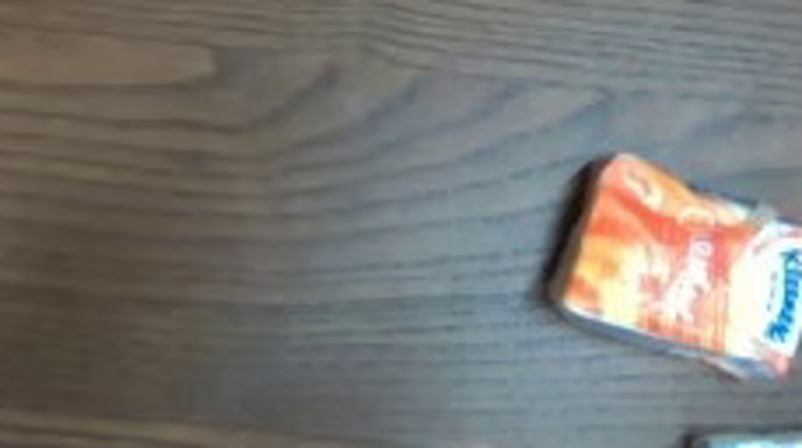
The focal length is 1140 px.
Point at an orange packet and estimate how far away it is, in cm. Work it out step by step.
Position in the image: (688, 271)
Opposite edges: (665, 343), (718, 199)
Apparent span = sqrt((718 - 665)^2 + (343 - 199)^2) = 153 px
Real span: about 4.8 cm
Distance = focal length * real span / apparent span = 1140 * 4.8 / 153 = 35.8 cm
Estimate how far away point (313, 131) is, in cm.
37.5
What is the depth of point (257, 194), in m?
0.372
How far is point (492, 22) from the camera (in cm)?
38.2
